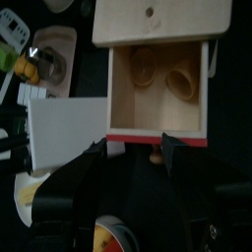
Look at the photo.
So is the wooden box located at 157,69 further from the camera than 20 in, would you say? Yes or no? no
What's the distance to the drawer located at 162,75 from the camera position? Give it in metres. 0.22 m
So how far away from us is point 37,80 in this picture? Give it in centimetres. 32 cm
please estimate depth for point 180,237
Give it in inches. 9 in
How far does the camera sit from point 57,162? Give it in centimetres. 18 cm
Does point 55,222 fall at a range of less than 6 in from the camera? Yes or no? yes
